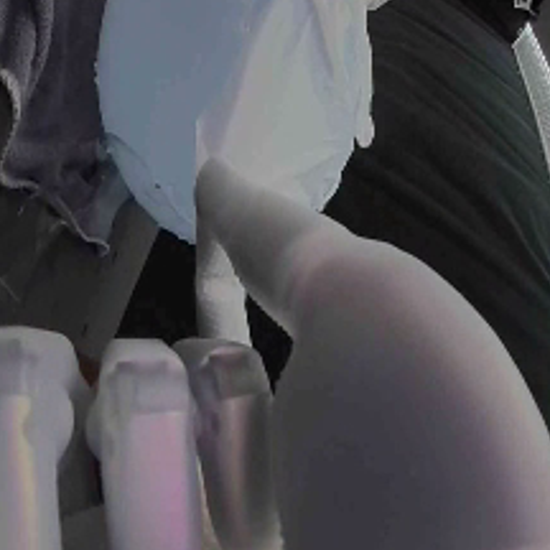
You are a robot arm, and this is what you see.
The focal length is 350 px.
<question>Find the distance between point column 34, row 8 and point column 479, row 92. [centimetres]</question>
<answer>188.0 cm</answer>
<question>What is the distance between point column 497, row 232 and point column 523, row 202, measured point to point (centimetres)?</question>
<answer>32.2 cm</answer>
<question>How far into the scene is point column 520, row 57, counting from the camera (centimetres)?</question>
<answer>186.4 cm</answer>
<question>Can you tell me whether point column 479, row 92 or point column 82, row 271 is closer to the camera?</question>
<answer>point column 82, row 271</answer>
